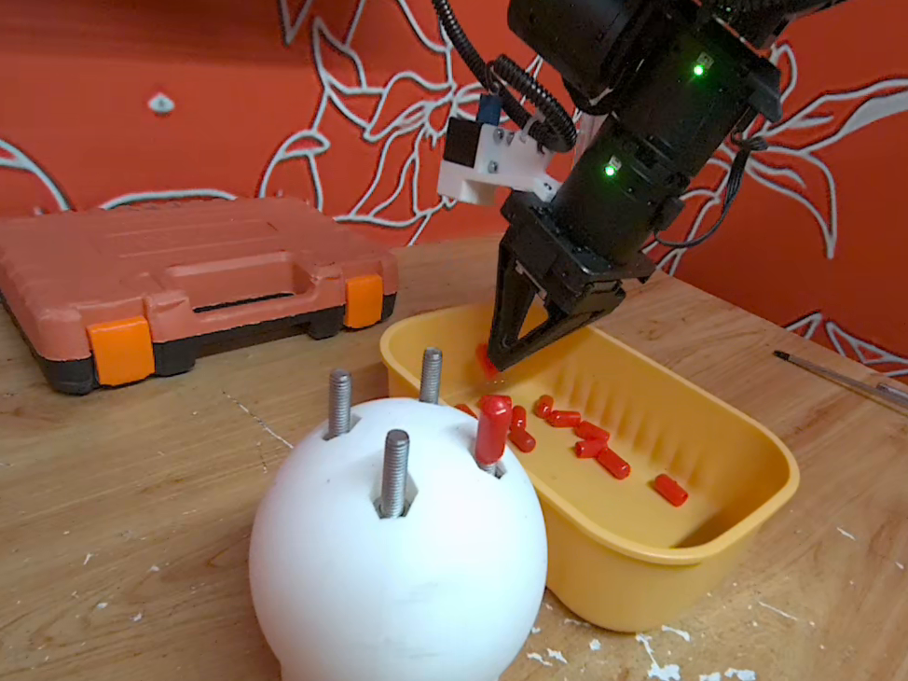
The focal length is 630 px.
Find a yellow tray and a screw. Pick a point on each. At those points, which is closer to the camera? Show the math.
Yellow tray: pixel (639, 555), depth ≈ 27.0 cm
Screw: pixel (390, 508), depth ≈ 20.4 cm
Depths: 20.4 < 27.0
Closer to the camera: screw
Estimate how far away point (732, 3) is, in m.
0.274
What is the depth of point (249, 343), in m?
0.486
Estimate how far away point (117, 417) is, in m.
0.397
